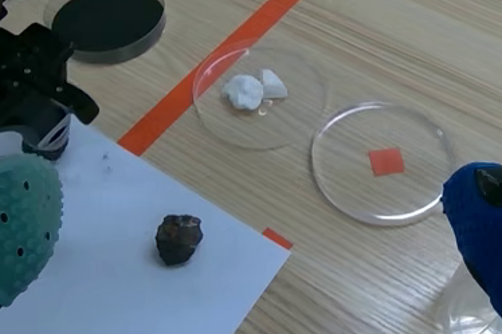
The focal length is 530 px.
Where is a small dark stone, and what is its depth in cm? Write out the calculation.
Location: (177, 238)
Opposite edges: (179, 216), (179, 263)
Size in the image = 263 - 216 = 47 px
True size ≈ 2.6 cm
Distance from the camera = focal length × true size / size in the image = 530 × 2.6 / 47 = 29.3 cm
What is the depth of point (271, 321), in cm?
28.2
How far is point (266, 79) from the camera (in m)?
0.356
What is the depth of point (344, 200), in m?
0.322
